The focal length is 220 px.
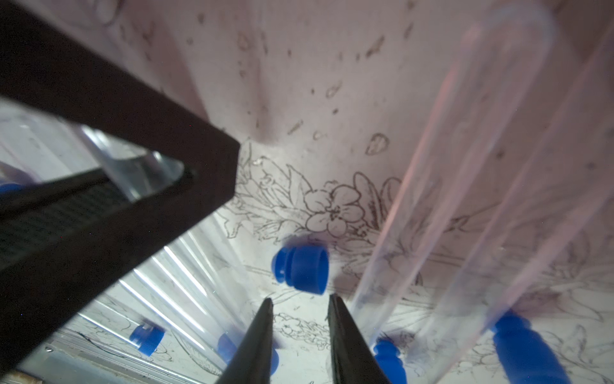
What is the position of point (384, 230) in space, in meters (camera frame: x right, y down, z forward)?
(0.029, 0.014, 0.075)

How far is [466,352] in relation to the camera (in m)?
0.101

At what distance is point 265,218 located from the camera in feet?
0.276

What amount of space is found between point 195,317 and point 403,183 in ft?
0.504

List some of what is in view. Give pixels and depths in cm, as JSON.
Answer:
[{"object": "bench", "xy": [299, 100], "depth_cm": 5.9}, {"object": "loose blue stopper", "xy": [301, 269], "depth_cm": 8.1}]

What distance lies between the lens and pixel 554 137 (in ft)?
0.166

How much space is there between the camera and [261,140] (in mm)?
68

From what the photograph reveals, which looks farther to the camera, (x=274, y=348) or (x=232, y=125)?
(x=274, y=348)

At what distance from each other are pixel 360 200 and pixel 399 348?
9.0cm

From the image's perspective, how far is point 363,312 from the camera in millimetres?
102

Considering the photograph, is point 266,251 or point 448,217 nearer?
point 448,217

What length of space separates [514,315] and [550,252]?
31 mm

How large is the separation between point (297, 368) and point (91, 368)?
329mm

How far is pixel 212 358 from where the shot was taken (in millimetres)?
181

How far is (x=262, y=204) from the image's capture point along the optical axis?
3.19 inches

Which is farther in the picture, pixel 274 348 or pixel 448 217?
pixel 274 348

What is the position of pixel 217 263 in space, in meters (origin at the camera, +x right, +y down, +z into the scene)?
(-0.042, 0.035, 0.107)

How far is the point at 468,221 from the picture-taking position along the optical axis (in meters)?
0.066
